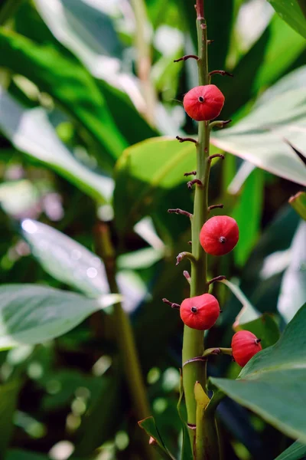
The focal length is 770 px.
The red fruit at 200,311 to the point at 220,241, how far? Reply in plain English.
About 1.4 in apart.
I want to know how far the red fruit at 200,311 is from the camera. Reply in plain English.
Somewhere near 15.2 in.
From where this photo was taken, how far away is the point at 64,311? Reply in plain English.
About 20.0 in.
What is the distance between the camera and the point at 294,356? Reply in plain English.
That's 15.3 in.
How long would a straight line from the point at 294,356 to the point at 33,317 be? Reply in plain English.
Approximately 7.5 in.
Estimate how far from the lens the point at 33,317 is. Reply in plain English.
I'd estimate 19.9 in.
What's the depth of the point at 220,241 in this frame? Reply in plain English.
Roughly 15.2 in.
